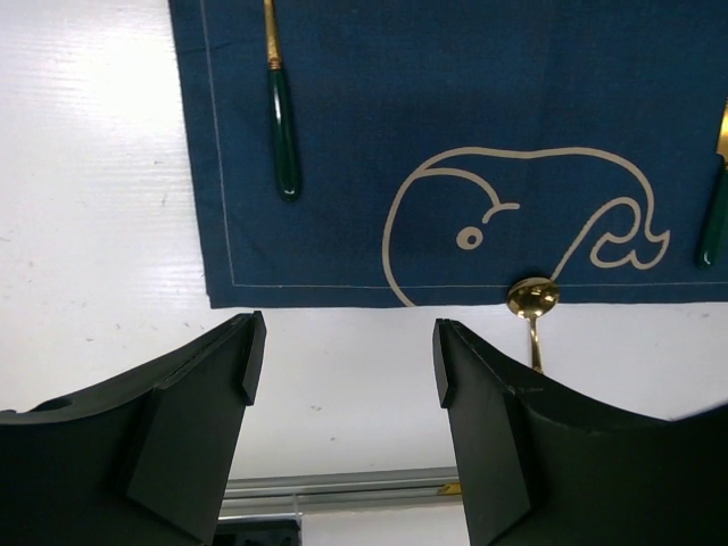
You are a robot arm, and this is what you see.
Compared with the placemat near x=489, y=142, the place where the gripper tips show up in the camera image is lower.
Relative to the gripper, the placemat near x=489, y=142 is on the right.
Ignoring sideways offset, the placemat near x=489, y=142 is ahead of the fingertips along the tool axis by 18.5 cm.
